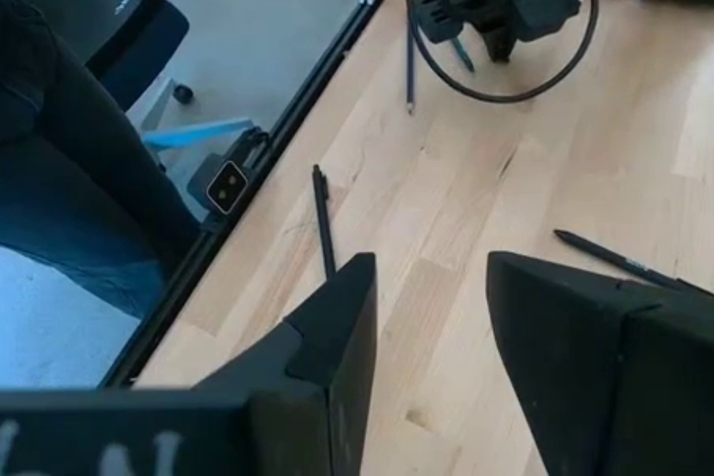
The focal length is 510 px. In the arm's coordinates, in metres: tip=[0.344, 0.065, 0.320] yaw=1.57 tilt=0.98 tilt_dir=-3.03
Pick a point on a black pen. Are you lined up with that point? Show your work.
Black pen: at (593, 249)
Going straight down, the gripper lands at: (478, 464)
Gap right in the picture ≈ 0.114 m
Gap up in the picture ≈ 0.162 m
Picture right, in the arm's axes = (cos(yaw), sin(yaw)) = (cos(1.57), sin(1.57)) = (0.001, 1.000)
Picture up, in the arm's axes = (-sin(yaw), cos(yaw)) = (-1.000, 0.001)
Move = gap right * picture right + gap up * picture up = 0.114 * (0.001, 1.000) + 0.162 * (-1.000, 0.001) = (-0.162, 0.114) m
New position = tip + move = (0.344, 0.065) + (-0.162, 0.114) = (0.182, 0.179) m
Distance to move = sqrt((-0.162)^2 + 0.114^2) = 0.198 m
Lined up (within 0.02 m)? 0.198 >= 0.02, so no
